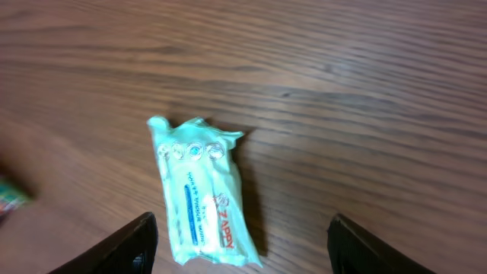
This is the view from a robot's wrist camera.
end effector to the teal packet located at (208, 233) axial ... 0.06 meters
the teal packet located at (208, 233) left or right of hand ... Left
